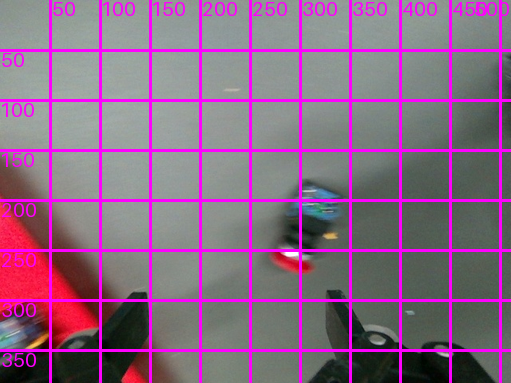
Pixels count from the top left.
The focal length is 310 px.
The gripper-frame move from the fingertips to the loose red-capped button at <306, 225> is 5.2 centimetres right, 2.6 centimetres up and 10.5 centimetres forward.
